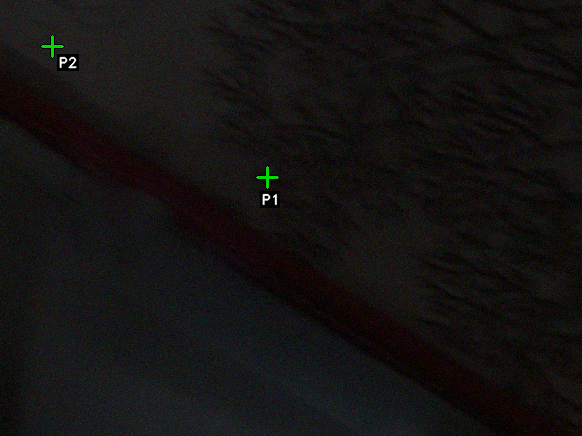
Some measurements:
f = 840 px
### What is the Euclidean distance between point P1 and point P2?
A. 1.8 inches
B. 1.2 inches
A

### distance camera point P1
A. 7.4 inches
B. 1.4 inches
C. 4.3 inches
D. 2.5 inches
C

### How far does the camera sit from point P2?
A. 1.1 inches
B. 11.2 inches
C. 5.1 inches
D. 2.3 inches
C

